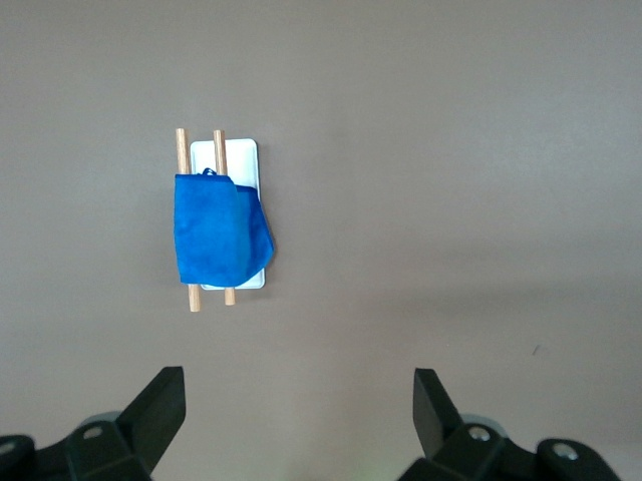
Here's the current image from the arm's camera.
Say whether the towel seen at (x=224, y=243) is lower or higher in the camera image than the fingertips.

higher

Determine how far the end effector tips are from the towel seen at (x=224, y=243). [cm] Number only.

38.5

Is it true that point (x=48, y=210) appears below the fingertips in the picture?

no

